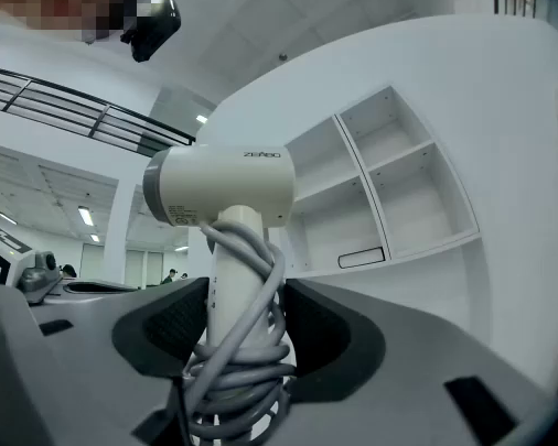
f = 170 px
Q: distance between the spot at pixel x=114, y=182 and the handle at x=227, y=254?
Around 236.8 cm.
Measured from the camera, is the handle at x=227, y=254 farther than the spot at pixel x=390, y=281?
no
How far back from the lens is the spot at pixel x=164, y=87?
About 221.7 cm.
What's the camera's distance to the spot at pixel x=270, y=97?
126.1 cm, roughly.
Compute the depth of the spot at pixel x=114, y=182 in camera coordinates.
Estimated at 137.8 cm.
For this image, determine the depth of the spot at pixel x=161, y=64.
The camera is 187.0 cm from the spot at pixel x=161, y=64.
